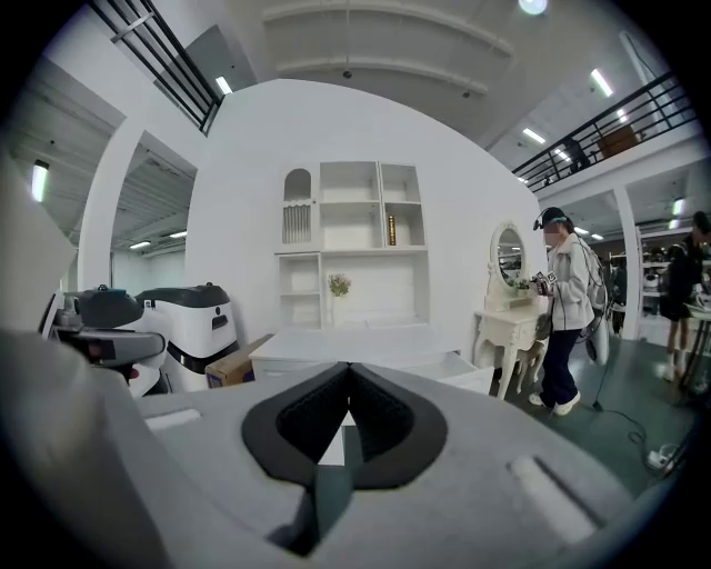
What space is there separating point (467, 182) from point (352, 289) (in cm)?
151.9

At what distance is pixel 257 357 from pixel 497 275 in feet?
6.38

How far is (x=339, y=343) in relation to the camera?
0.83 meters

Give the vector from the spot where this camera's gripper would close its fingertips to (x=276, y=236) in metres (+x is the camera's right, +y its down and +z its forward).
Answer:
(-0.477, -0.336, 0.882)

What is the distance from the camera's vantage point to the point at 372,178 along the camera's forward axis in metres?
1.16

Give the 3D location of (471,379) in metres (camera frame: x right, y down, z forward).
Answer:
(0.423, 0.352, 0.477)

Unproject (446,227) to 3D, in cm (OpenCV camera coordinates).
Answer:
(79.8, -46.2, 130.4)

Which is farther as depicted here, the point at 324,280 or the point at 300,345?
the point at 324,280

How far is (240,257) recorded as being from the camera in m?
1.22

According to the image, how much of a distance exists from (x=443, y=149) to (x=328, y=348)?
2019mm

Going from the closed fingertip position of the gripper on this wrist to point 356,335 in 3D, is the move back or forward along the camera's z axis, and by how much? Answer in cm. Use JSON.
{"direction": "forward", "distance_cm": 85.8}

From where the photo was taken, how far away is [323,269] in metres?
1.13

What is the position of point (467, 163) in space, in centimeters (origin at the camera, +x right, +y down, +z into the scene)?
(117.6, -120.8, 133.1)

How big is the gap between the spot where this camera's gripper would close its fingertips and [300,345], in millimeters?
803

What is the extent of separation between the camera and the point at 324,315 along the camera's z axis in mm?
1068

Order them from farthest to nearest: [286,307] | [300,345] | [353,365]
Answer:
[286,307] > [300,345] > [353,365]

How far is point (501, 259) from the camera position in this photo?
53.44 inches

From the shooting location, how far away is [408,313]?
50.15 inches

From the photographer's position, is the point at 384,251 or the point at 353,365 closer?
the point at 353,365

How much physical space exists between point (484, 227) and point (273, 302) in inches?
79.10

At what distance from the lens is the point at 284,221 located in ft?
3.30

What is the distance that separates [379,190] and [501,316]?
134.0 centimetres

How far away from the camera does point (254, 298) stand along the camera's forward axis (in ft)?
4.03

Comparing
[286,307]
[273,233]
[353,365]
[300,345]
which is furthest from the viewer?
[273,233]

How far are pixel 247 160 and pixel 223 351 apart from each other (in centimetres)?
162.4

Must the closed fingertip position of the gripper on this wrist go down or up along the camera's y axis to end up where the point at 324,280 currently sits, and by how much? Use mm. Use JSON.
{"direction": "up", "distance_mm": 56}

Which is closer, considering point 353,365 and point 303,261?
point 353,365
